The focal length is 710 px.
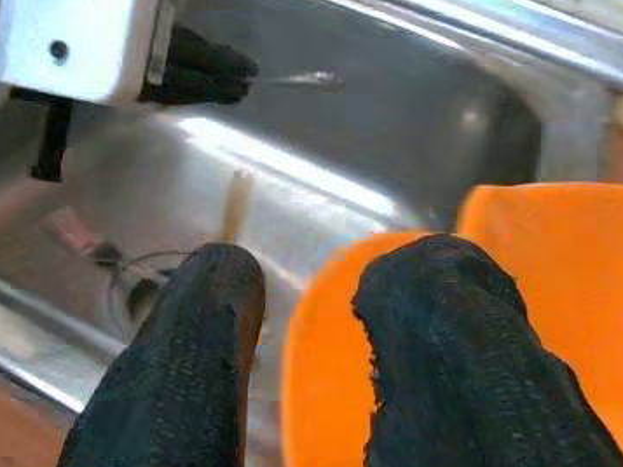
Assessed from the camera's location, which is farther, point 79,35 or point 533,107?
point 533,107

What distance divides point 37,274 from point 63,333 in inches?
10.59

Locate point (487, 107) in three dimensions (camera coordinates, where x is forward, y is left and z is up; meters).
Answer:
(0.491, -0.121, 0.088)

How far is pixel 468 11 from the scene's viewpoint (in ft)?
1.80

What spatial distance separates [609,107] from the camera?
1.571 feet

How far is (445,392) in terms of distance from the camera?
0.07 metres

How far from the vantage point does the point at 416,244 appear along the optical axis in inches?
3.92

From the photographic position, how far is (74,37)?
213mm

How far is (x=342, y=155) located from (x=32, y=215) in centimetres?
24.6

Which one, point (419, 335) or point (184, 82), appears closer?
point (419, 335)

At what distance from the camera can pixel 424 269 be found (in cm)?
9.0

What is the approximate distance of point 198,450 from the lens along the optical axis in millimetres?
63

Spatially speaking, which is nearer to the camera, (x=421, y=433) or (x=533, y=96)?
(x=421, y=433)

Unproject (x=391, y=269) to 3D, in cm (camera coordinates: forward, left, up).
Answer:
(9.6, -1.1, -0.5)

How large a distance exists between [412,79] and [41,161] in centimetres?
32.1

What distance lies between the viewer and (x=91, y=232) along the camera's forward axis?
499 millimetres

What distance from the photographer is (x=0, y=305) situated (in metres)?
0.21

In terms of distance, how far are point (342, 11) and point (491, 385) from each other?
1.628ft

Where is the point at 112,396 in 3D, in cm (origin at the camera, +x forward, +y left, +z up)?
(6.9, 2.0, -1.6)

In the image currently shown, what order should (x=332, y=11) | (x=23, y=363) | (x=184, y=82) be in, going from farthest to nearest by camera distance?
(x=332, y=11) > (x=184, y=82) > (x=23, y=363)

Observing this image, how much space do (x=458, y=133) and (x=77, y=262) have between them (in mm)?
284

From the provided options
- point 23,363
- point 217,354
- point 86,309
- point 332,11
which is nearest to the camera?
point 217,354

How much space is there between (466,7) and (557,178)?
8.80 inches
